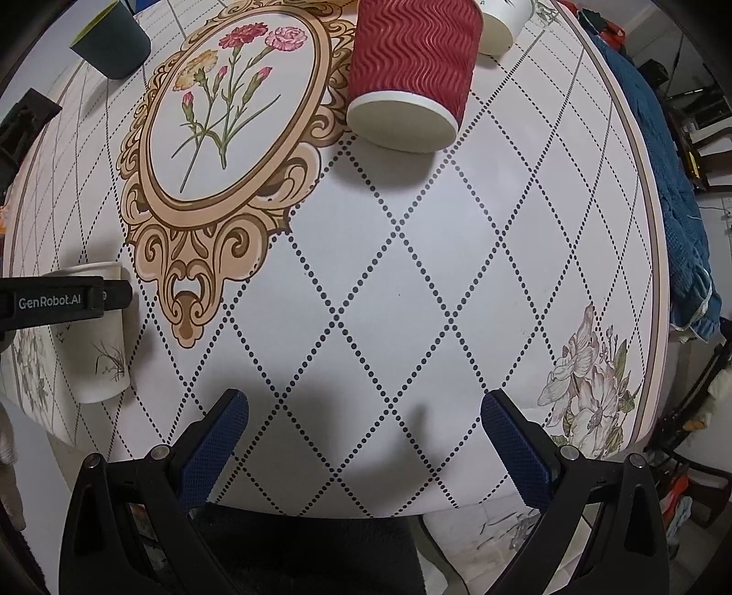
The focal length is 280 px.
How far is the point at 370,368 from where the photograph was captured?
0.553 feet

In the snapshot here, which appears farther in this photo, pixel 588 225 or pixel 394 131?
pixel 588 225

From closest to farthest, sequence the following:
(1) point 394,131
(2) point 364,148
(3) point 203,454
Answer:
(3) point 203,454
(1) point 394,131
(2) point 364,148

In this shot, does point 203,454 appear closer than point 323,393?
Yes

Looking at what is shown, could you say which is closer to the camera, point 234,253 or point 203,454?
point 203,454

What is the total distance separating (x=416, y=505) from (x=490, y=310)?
0.502 feet

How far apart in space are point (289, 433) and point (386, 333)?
9.2 cm

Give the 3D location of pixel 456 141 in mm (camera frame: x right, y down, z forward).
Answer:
(65, -118, 163)

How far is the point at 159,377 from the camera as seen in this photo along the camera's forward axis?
165 mm

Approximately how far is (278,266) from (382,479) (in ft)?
0.521

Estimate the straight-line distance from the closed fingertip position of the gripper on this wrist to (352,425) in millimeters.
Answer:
56

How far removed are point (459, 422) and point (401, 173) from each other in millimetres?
167

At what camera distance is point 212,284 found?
164mm

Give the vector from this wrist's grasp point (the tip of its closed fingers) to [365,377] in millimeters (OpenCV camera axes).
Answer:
(0, 4, 40)

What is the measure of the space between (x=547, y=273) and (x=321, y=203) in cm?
16.2

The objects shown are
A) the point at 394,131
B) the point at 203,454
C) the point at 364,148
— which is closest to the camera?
the point at 203,454

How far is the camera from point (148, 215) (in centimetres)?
15.9

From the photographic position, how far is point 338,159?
16.2 cm

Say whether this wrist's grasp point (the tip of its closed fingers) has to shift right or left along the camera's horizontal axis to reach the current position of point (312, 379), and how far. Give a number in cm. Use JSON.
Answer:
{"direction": "left", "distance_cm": 3.2}

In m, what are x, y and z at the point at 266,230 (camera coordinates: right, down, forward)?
(-0.060, -0.050, 0.163)

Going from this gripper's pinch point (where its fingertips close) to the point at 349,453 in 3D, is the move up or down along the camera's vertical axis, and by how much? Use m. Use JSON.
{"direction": "down", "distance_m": 0.058}

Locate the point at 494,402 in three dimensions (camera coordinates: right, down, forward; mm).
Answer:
(53, 37, 102)

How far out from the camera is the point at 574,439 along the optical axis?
0.176 m

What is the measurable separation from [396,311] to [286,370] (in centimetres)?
7.7

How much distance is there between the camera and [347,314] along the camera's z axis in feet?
0.547

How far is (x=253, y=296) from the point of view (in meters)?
0.165

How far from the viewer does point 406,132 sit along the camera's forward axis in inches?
5.27
